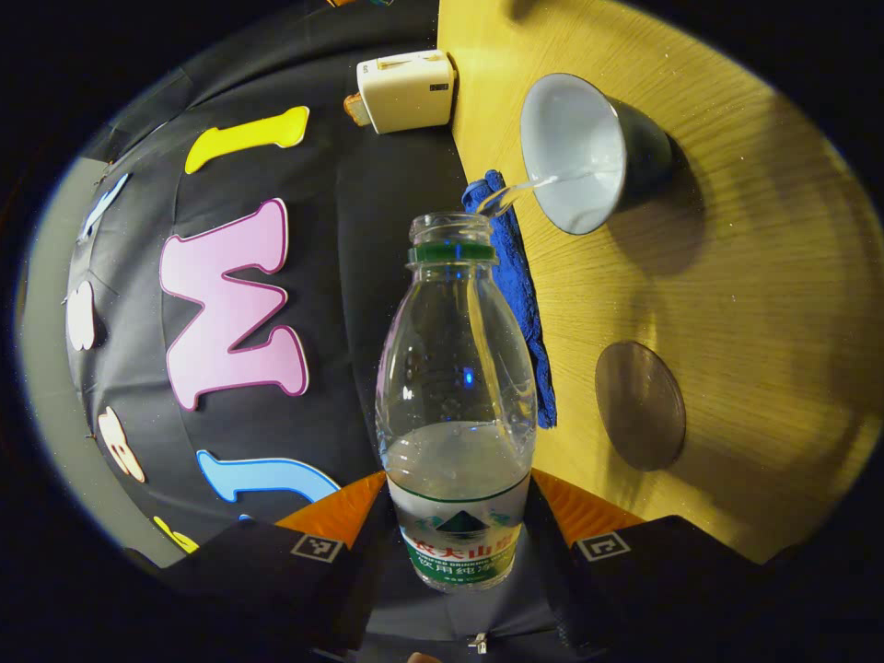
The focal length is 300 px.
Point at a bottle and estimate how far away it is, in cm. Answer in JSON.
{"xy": [457, 388], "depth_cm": 9.1}
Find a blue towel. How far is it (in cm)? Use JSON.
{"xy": [514, 263], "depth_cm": 31.2}
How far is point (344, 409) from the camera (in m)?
0.421
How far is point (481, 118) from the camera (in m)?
0.301
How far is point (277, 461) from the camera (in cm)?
38.5
